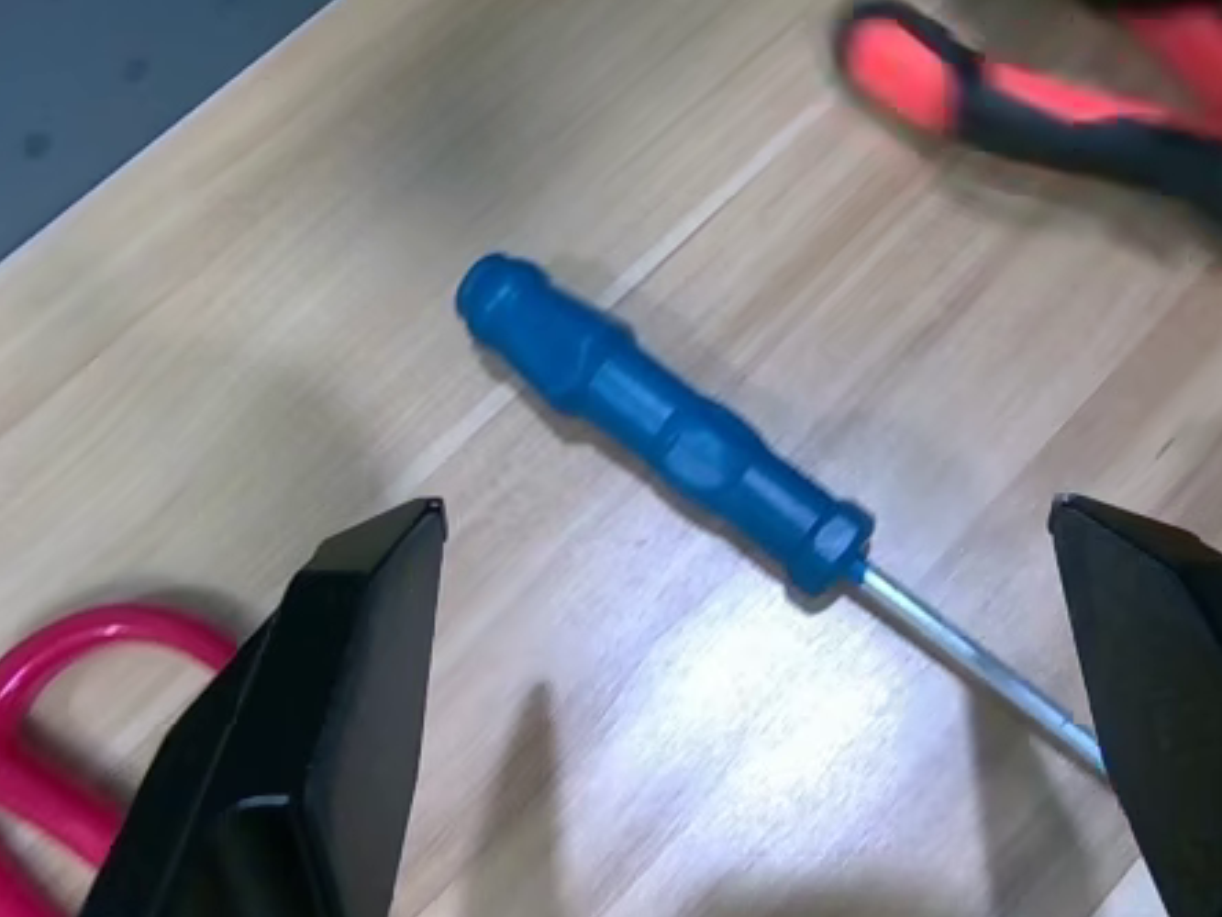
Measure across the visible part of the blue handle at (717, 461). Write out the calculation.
Real size ≈ 9.4 cm
Edges: (466, 276), (860, 567)
Apparent size = √((860 − 466)² + (567 − 276)²) = 490 px
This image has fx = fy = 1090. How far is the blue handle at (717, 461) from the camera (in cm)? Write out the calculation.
Depth = focal length × real size ÷ apparent size = 1090 × 9.4 ÷ 490 = 20.9 cm
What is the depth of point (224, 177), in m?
0.23
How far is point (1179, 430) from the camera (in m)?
0.22
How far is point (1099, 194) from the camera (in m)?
0.23
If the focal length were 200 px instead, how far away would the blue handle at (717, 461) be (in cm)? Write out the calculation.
Depth = focal length × real size ÷ apparent size = 200 × 9.4 ÷ 490 = 3.8 cm
